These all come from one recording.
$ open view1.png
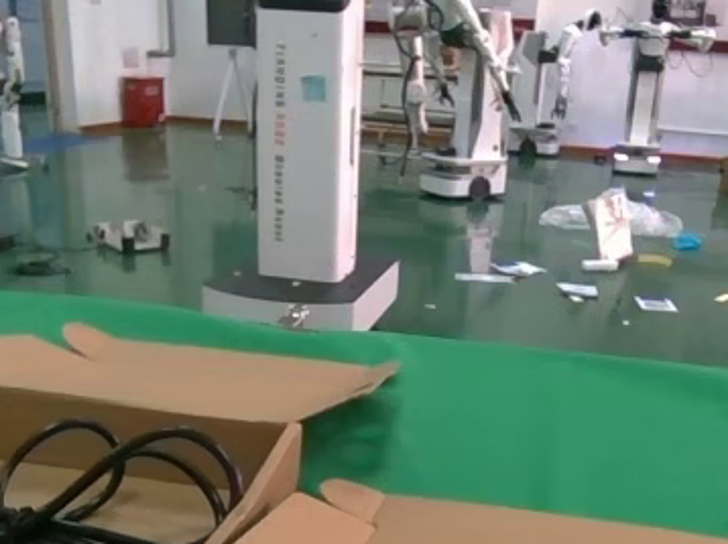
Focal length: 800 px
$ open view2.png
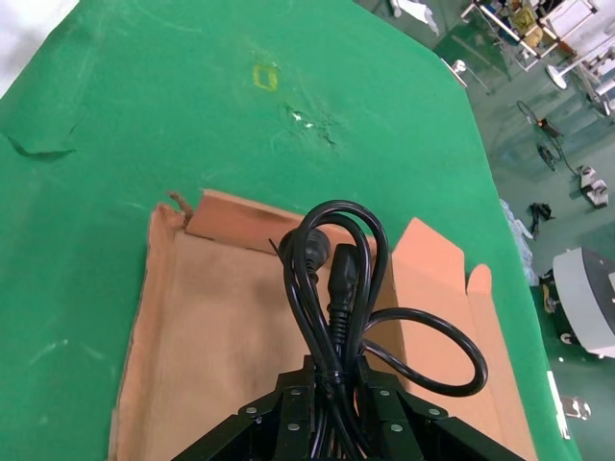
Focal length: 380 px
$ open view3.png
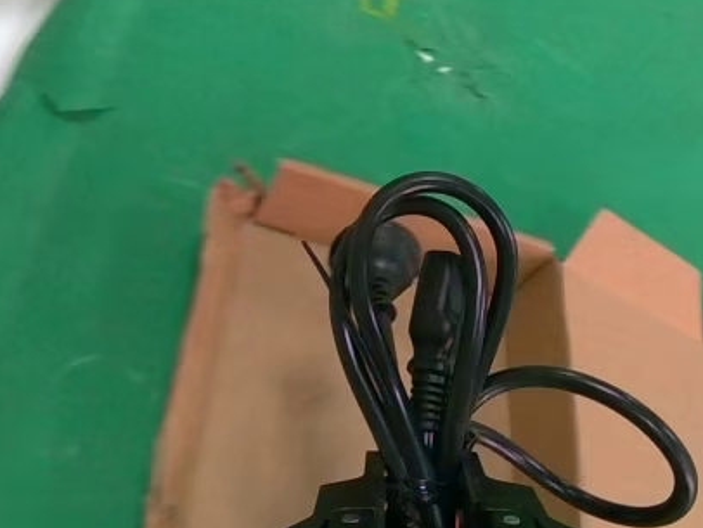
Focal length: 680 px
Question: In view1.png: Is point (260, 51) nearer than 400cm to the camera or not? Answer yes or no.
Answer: yes

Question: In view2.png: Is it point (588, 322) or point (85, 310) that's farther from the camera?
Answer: point (588, 322)

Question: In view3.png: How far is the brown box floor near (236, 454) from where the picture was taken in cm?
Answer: 33

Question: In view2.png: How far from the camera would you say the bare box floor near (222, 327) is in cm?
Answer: 29

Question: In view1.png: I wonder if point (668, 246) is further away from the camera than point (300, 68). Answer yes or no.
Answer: yes

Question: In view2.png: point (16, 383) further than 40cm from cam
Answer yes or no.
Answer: no

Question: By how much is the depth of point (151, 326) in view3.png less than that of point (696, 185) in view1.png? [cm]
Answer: 610

